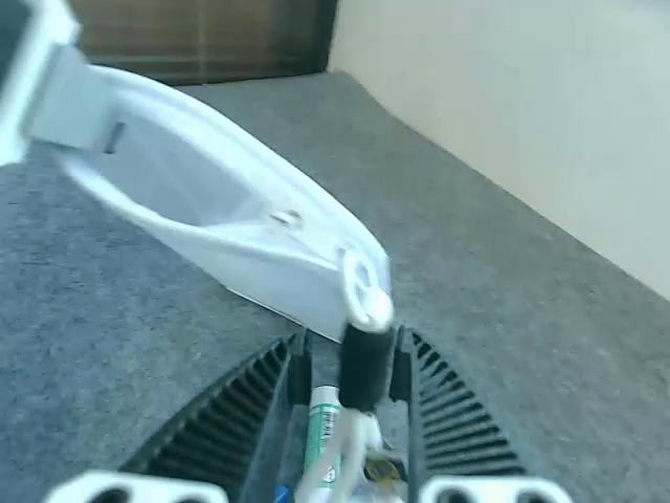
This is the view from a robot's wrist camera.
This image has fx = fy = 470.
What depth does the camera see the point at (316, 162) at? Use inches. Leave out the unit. 20.4
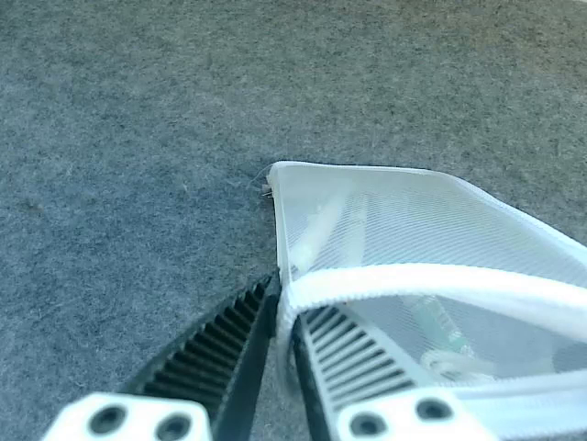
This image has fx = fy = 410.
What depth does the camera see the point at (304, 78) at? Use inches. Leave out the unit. 13.4
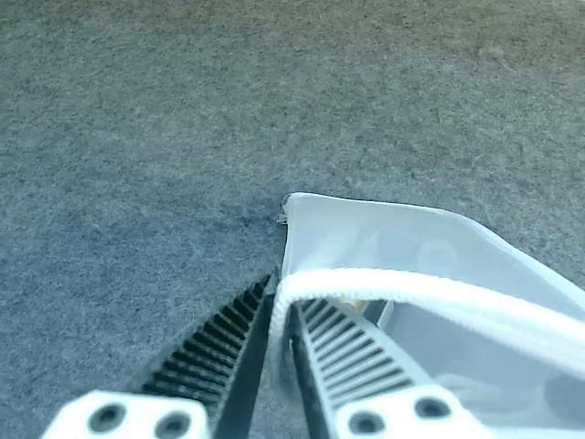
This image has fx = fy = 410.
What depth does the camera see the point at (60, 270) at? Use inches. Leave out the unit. 11.1
